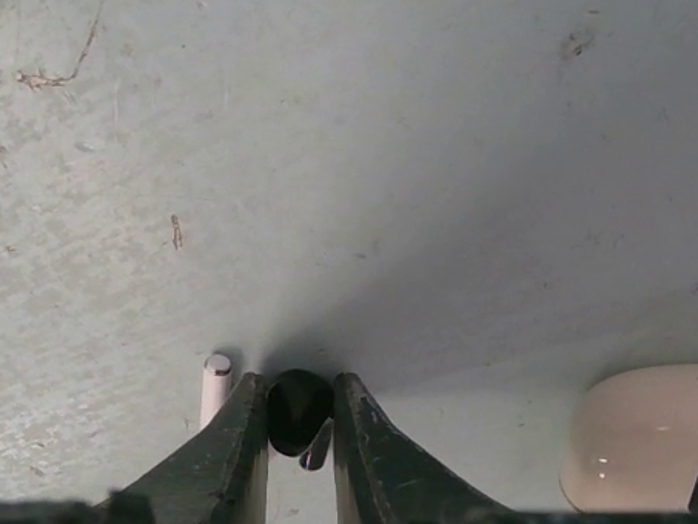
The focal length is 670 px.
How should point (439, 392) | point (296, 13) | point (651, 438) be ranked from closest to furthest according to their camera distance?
point (296, 13)
point (651, 438)
point (439, 392)

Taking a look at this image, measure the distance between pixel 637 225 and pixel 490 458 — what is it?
68 mm

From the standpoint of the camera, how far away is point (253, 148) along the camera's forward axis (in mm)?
119

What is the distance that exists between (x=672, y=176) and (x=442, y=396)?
0.07 metres

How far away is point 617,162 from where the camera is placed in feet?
0.39

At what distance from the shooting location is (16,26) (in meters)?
0.11

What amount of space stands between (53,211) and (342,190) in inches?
2.23

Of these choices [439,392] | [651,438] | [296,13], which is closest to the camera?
[296,13]

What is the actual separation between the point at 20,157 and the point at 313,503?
112 mm

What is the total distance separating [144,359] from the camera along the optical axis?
14.7 centimetres

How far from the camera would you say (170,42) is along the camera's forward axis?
0.359 ft

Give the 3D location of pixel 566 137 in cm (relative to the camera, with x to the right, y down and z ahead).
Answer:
(3.7, -2.1, 11.8)

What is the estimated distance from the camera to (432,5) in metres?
0.11

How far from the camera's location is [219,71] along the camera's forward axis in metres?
0.11

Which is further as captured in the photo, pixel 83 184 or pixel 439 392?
pixel 439 392

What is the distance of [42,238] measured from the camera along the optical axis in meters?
0.13

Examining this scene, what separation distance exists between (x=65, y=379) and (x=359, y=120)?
0.09m

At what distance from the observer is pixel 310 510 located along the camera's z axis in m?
0.18

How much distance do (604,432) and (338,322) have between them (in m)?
0.06

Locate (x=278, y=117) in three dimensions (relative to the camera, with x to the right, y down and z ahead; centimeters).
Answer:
(-1.2, -2.5, 11.6)

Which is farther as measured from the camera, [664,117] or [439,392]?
[439,392]

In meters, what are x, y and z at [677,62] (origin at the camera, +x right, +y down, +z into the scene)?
(0.052, -0.032, 0.111)
